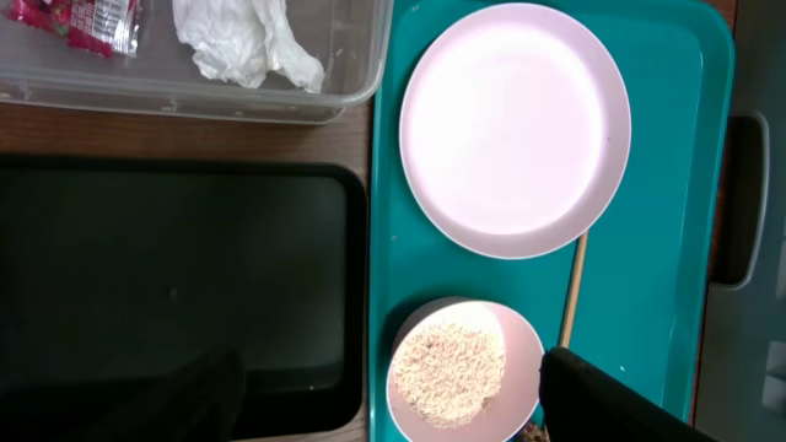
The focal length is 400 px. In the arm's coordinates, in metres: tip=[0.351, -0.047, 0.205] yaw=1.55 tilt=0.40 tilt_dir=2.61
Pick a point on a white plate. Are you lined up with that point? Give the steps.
White plate: pixel (517, 108)
Spot straight below the gripper: (336, 236)
Offset right in the image: about 0.140 m
Offset up in the image: about 0.100 m
Image right, in the arm's axes = (cos(yaw), sin(yaw)) = (cos(1.55), sin(1.55)) = (0.021, 1.000)
Image up, in the arm's axes = (-sin(yaw), cos(yaw)) = (-1.000, 0.021)
Move = offset right * image right + offset up * image up = 0.140 * (0.021, 1.000) + 0.100 * (-1.000, 0.021) = (-0.097, 0.142) m
Goal = tip + move = (0.351, -0.047) + (-0.097, 0.142) = (0.254, 0.095) m
Length of the move = sqrt((-0.097)^2 + 0.142^2) = 0.172 m
Lined up (within 0.02 m)? 0.172 >= 0.02, so no
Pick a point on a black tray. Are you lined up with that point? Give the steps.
Black tray: pixel (173, 258)
Spot straight below the gripper: (336, 236)
Offset right in the image: about -0.114 m
Offset up in the image: about -0.013 m
Image right, in the arm's axes = (cos(yaw), sin(yaw)) = (cos(1.55), sin(1.55)) = (0.021, 1.000)
Image up, in the arm's axes = (-sin(yaw), cos(yaw)) = (-1.000, 0.021)
Move = offset right * image right + offset up * image up = -0.114 * (0.021, 1.000) + (-0.013) * (-1.000, 0.021) = (0.011, -0.114) m
Goal = tip + move = (0.351, -0.047) + (0.011, -0.114) = (0.362, -0.161) m
Length of the move = sqrt(0.011^2 + (-0.114)^2) = 0.115 m
Lined up (within 0.02 m)? 0.115 >= 0.02, so no
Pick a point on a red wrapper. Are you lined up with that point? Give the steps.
Red wrapper: pixel (96, 23)
Spot straight below the gripper: (336, 236)
Offset right in the image: about -0.144 m
Offset up in the image: about 0.134 m
Image right, in the arm's axes = (cos(yaw), sin(yaw)) = (cos(1.55), sin(1.55)) = (0.021, 1.000)
Image up, in the arm's axes = (-sin(yaw), cos(yaw)) = (-1.000, 0.021)
Move = offset right * image right + offset up * image up = -0.144 * (0.021, 1.000) + 0.134 * (-1.000, 0.021) = (-0.137, -0.141) m
Goal = tip + move = (0.351, -0.047) + (-0.137, -0.141) = (0.214, -0.188) m
Length of the move = sqrt((-0.137)^2 + (-0.141)^2) = 0.197 m
Lined up (within 0.02 m)? 0.197 >= 0.02, so no
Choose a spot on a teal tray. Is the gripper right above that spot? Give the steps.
Teal tray: pixel (665, 37)
Spot straight below the gripper: (336, 236)
Offset right in the image: about 0.276 m
Offset up in the image: about 0.167 m
Image right, in the arm's axes = (cos(yaw), sin(yaw)) = (cos(1.55), sin(1.55)) = (0.021, 1.000)
Image up, in the arm's axes = (-sin(yaw), cos(yaw)) = (-1.000, 0.021)
Move = offset right * image right + offset up * image up = 0.276 * (0.021, 1.000) + 0.167 * (-1.000, 0.021) = (-0.161, 0.280) m
Goal = tip + move = (0.351, -0.047) + (-0.161, 0.280) = (0.190, 0.233) m
Length of the move = sqrt((-0.161)^2 + 0.280^2) = 0.323 m
Lined up (within 0.02 m)? 0.323 >= 0.02, so no
